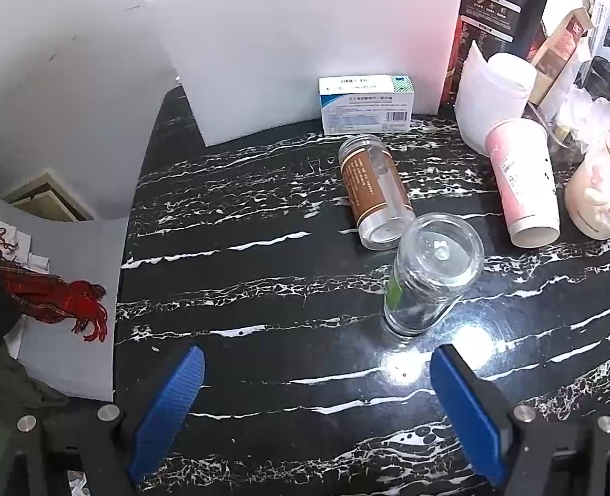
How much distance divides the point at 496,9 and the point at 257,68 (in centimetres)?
34.4

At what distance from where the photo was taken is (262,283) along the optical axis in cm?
34.6

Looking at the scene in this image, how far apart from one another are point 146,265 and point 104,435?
1.154 ft

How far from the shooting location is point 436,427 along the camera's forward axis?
25.3cm

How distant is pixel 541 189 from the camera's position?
10.91 inches

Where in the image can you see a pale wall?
(61, 48)

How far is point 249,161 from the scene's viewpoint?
43.4 centimetres

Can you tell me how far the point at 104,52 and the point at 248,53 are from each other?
38.9 centimetres

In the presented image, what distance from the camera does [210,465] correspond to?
10.25 inches

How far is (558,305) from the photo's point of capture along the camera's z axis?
0.283 meters

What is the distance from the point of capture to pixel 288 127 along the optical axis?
1.500ft

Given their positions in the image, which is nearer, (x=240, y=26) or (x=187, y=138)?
(x=240, y=26)

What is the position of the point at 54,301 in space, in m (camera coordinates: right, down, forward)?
(-0.656, 0.134, 0.649)

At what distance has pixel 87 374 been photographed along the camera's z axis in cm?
61.0

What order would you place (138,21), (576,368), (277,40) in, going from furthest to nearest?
(138,21)
(277,40)
(576,368)

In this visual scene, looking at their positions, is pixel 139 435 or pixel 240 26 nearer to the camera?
pixel 139 435

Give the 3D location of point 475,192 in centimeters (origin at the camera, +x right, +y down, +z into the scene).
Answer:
(21.5, -7.2, 36.6)

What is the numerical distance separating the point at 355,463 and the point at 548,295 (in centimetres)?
27.8
